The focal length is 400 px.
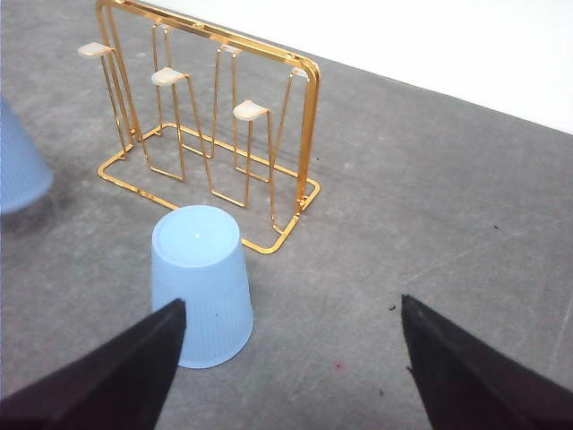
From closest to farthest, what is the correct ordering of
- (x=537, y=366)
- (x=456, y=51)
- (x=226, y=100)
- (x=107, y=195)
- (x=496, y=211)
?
(x=537, y=366)
(x=107, y=195)
(x=496, y=211)
(x=226, y=100)
(x=456, y=51)

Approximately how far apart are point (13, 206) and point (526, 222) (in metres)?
0.532

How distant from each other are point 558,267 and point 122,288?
0.436 metres

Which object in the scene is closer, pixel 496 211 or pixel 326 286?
pixel 326 286

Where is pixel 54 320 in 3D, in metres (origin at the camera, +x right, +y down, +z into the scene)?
(-0.194, 0.086, 0.329)

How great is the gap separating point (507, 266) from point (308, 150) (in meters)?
0.242

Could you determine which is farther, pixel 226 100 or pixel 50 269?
pixel 226 100

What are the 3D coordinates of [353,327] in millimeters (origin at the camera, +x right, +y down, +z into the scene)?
(51, 99, 354)

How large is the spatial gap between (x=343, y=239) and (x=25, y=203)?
302 millimetres

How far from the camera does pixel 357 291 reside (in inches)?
15.01

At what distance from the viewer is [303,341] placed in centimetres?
34.0

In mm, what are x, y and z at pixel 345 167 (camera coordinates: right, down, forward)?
(65, -60, 516)

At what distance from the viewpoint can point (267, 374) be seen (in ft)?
1.038

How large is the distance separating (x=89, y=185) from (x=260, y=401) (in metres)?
0.297

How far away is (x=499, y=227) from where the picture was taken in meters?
0.465

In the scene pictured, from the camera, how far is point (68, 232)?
0.396m

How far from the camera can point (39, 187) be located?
37.4 centimetres

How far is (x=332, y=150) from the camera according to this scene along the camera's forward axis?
1.768 ft

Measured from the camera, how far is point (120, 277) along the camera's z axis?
0.365 m

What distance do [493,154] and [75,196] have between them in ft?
1.750

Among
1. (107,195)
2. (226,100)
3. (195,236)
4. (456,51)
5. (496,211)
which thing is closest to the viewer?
(195,236)

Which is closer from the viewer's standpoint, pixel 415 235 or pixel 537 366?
pixel 537 366

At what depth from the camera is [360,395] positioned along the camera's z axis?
31.3 centimetres
